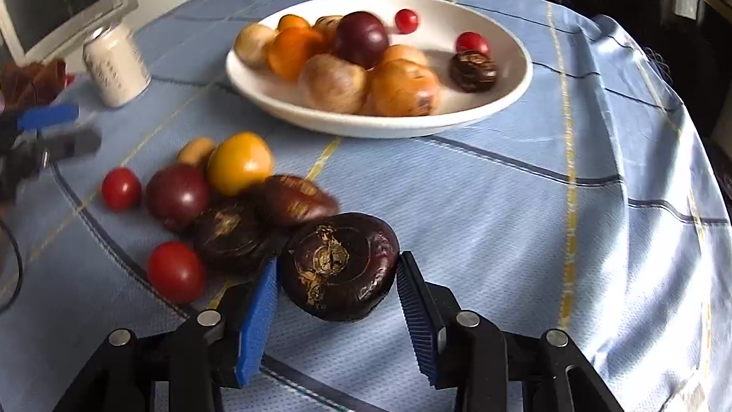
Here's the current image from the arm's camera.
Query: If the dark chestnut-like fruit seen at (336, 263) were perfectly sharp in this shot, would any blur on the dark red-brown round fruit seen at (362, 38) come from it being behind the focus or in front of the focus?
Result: behind the focus
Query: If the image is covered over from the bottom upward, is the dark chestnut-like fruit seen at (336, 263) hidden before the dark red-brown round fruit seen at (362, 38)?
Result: yes
